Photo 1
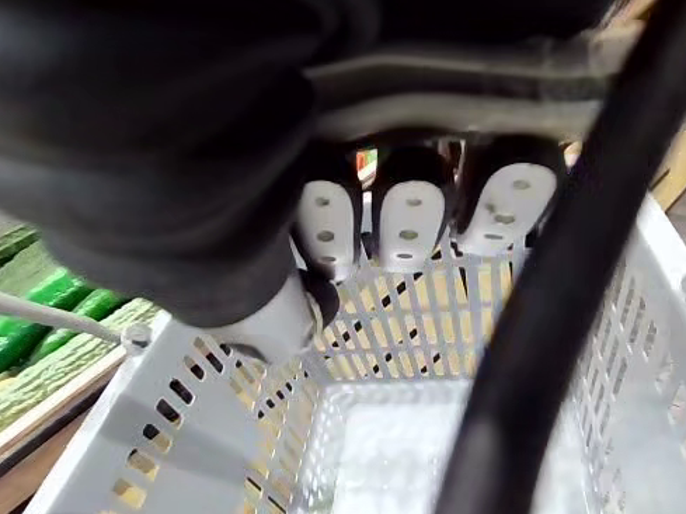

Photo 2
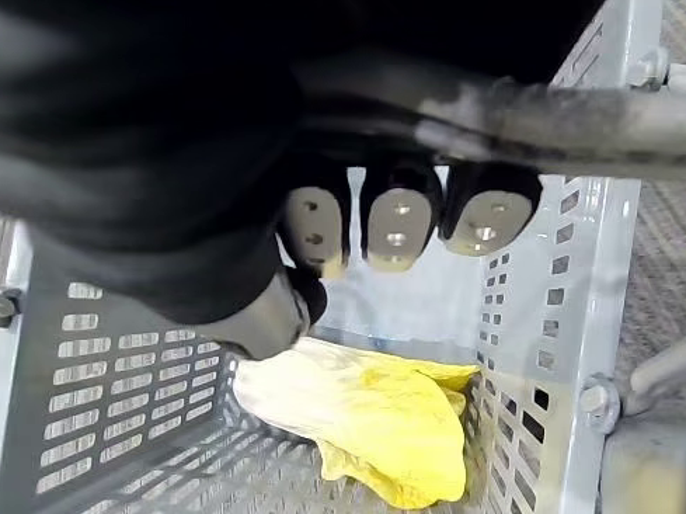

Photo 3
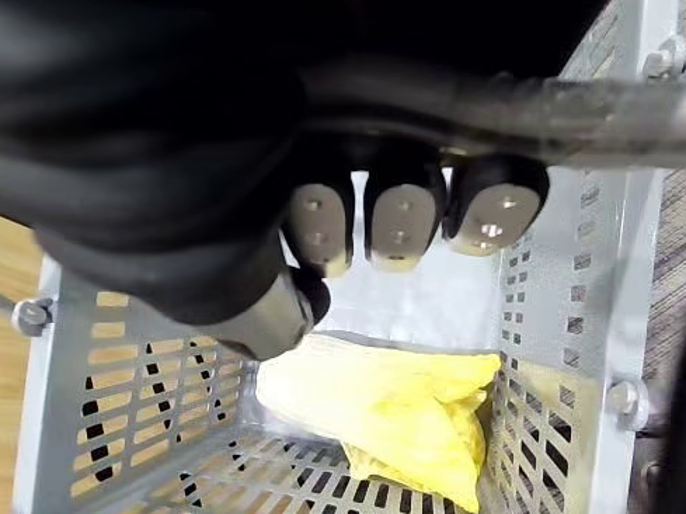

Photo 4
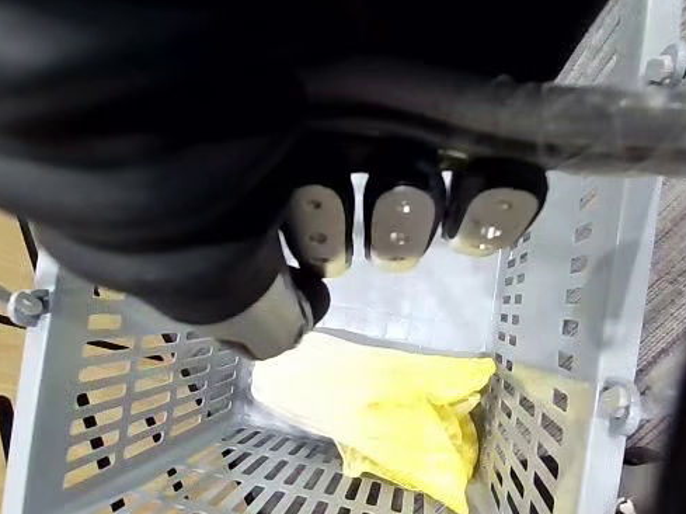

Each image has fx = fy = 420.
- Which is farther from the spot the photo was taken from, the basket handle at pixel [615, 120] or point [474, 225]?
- point [474, 225]
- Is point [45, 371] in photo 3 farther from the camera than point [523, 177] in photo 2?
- yes
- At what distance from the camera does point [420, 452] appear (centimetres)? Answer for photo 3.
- 32.0 centimetres
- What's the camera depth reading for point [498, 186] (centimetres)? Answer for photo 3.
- 8.3 centimetres
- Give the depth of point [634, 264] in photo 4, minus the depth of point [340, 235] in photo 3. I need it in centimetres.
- 5.4 centimetres
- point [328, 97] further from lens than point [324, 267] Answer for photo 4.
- no
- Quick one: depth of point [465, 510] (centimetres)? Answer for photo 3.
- 29.1 centimetres
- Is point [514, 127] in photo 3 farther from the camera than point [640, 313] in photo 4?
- no
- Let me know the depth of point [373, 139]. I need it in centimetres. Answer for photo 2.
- 7.8 centimetres
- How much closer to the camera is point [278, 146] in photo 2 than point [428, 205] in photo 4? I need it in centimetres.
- 2.1 centimetres
